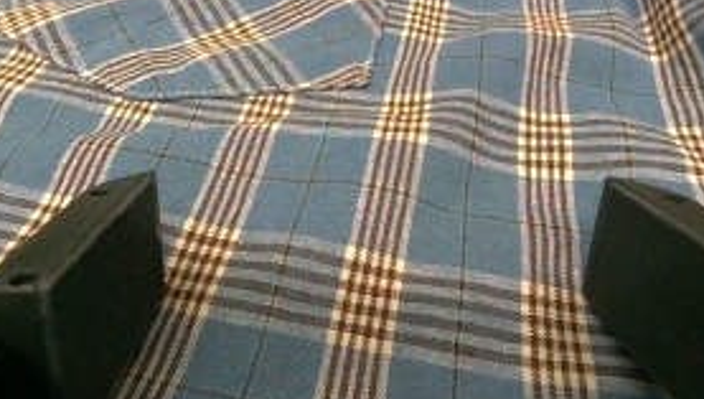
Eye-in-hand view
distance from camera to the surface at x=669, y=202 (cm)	8.1
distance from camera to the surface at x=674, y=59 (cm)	14.7
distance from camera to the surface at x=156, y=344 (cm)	9.5
